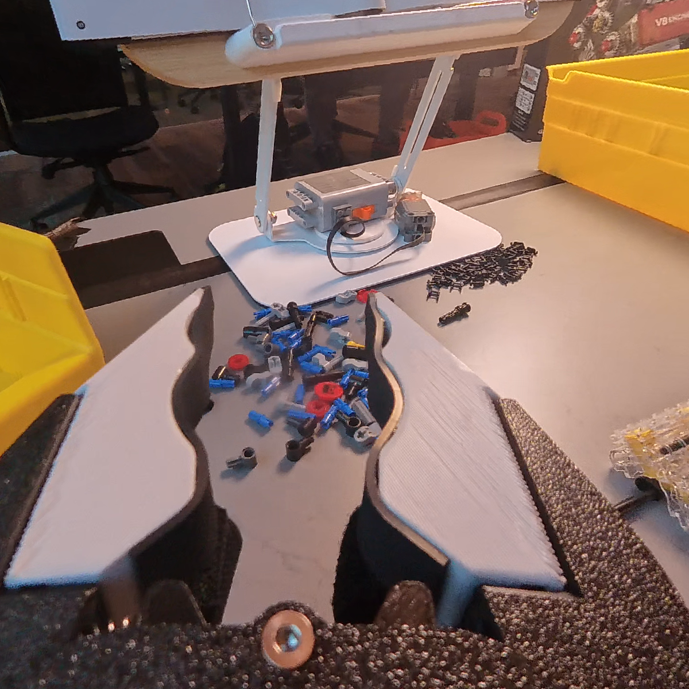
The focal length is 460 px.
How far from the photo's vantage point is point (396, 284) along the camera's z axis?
36.1 centimetres

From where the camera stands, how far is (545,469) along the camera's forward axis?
3.24 inches

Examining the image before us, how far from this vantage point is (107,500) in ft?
0.224

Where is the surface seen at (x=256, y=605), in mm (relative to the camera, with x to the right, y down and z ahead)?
(-35, 100, 174)

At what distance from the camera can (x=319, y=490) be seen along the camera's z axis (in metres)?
0.215

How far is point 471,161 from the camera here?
0.586 m

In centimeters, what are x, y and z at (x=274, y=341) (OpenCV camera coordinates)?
(-4.7, -0.2, 29.5)

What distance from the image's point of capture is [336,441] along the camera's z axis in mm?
238

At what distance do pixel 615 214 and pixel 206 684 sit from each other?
51.1 centimetres

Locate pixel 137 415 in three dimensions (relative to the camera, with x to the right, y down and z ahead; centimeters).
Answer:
(-4.0, 1.4, 8.4)

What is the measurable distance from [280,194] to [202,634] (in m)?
0.503

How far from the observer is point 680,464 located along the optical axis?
0.211 m

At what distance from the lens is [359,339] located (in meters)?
0.306

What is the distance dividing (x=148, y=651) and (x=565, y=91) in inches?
22.70

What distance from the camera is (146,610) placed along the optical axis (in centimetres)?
6.2
